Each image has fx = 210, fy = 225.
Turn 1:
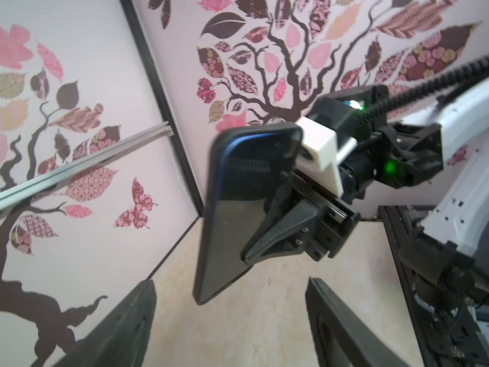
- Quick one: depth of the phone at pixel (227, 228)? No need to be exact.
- Roughly 140 mm
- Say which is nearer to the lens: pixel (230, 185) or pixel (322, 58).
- Pixel (230, 185)
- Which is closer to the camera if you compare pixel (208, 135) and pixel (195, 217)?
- Pixel (208, 135)
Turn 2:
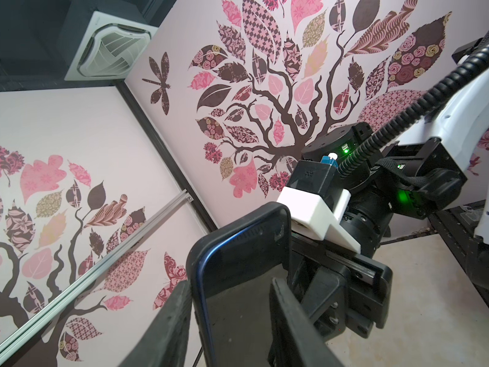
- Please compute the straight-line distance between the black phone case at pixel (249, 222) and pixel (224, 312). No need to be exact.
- Roughly 45 mm
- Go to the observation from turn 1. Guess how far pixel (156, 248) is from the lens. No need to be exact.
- Roughly 790 mm
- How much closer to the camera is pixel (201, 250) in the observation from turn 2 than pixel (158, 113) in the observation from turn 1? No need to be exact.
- 738 mm
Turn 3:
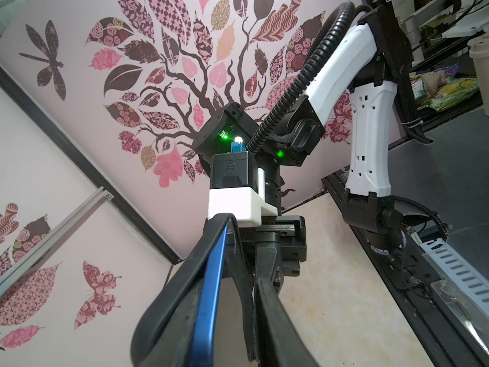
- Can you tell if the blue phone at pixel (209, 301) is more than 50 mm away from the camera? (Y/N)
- Y
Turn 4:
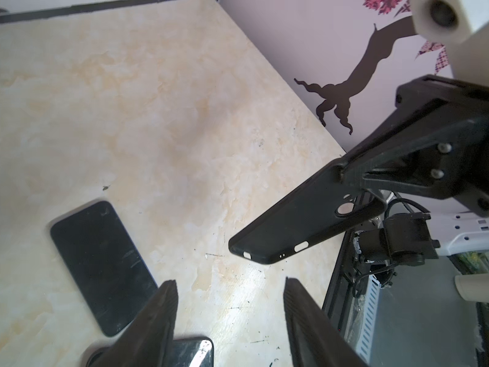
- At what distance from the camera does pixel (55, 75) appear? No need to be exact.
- Roughly 297 mm
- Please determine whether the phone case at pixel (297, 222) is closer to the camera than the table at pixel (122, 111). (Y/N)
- Y
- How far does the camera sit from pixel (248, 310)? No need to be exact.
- Roughly 336 mm
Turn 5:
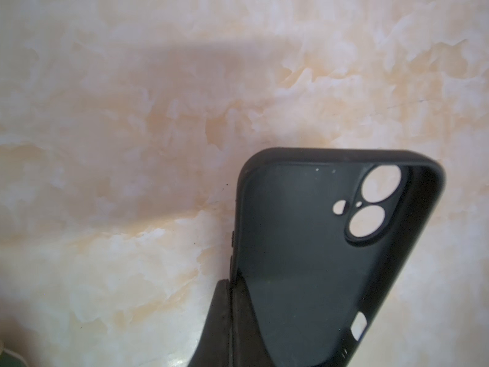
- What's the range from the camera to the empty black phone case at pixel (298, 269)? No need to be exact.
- Roughly 111 mm
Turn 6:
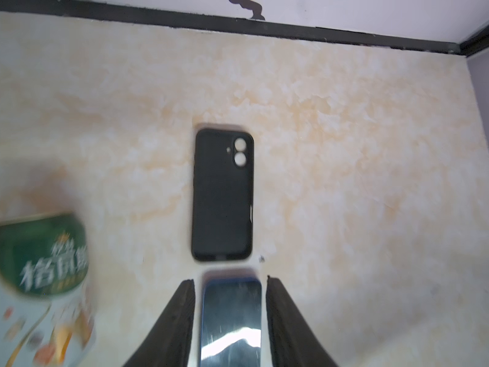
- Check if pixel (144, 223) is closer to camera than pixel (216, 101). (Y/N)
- Y
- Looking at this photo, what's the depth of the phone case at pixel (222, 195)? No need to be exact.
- Roughly 257 mm
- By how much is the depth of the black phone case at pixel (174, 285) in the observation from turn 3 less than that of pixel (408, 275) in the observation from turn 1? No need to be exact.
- 420 mm
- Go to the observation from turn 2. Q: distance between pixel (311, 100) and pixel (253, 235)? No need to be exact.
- Roughly 604 mm
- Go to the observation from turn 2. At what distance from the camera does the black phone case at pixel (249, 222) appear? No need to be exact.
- Roughly 113 mm
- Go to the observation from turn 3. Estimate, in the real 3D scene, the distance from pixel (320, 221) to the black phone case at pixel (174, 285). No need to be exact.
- Roughly 614 mm
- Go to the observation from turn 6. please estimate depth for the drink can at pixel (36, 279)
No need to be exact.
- Roughly 137 mm
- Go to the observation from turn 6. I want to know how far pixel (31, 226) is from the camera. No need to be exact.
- Roughly 141 mm
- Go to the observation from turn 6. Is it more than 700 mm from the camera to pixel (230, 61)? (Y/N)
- N
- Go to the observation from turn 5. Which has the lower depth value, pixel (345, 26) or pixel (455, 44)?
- Pixel (345, 26)
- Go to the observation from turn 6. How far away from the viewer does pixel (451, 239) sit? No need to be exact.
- Roughly 414 mm
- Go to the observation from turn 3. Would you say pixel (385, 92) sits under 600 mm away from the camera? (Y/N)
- Y
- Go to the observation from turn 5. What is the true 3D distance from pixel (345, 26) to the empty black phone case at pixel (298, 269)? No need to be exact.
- Roughly 167 mm
